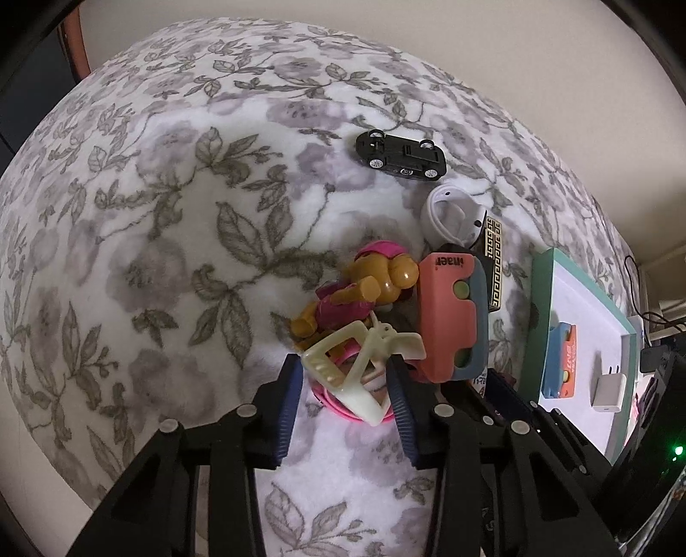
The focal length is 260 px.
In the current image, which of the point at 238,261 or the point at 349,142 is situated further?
the point at 349,142

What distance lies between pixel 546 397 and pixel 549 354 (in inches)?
1.46

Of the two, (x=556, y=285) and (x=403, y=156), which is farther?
(x=556, y=285)

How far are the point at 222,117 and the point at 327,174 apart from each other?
12.0cm

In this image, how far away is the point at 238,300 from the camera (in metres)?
0.15

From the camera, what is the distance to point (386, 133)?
0.21 m

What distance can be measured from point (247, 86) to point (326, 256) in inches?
8.62

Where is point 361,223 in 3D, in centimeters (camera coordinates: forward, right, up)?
(17.9, 1.3, 5.0)

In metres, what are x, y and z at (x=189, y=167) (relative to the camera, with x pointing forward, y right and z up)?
(0.165, -0.120, 0.101)

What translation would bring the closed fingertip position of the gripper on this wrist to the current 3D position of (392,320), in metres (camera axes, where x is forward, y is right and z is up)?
(0.036, 0.033, 0.018)

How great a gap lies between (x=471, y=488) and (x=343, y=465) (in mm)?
116

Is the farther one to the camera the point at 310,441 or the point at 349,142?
the point at 349,142

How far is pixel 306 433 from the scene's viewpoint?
5.45 inches

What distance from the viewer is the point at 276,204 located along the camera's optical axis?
17.0 centimetres

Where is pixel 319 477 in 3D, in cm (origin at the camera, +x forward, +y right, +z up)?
(13.2, -1.4, -11.1)

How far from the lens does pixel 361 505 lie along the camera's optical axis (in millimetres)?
130

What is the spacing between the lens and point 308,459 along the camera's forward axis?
5.28 inches

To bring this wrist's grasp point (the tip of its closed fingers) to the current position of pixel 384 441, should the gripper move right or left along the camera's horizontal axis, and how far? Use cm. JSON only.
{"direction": "right", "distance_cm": 2.7}

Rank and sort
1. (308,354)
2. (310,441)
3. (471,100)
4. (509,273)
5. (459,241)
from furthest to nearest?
(471,100)
(509,273)
(459,241)
(310,441)
(308,354)

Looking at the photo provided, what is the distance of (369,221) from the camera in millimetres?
180

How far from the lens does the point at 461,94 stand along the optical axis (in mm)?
268

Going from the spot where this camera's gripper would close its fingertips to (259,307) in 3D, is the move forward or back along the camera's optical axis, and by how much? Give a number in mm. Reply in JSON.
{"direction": "forward", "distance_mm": 21}

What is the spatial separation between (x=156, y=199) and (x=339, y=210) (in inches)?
5.58

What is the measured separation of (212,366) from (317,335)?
0.221 ft

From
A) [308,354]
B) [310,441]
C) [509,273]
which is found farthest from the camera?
[509,273]

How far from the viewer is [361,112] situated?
205mm

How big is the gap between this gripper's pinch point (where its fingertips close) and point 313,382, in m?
0.03
